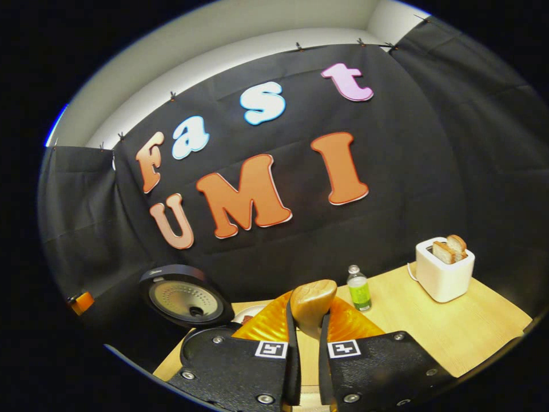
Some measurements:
Comparing the spot at 170,302 with the spot at 310,253, the object at greater depth is the spot at 310,253.
The distance from the camera to the spot at 174,256 comes out to 92.6 cm.
Between the spot at 389,294 and the spot at 443,305, the distance is 22.1 cm.
In camera coordinates, the spot at 389,294 has a depth of 48.9 cm.
Straight-line distance, the spot at 269,298 to the spot at 174,256: 60.2 cm.
A straight line from the spot at 170,302 to the spot at 179,136 would be 85.6 cm long.
For the spot at 443,305 versus the spot at 179,136, closer to the camera is the spot at 443,305.
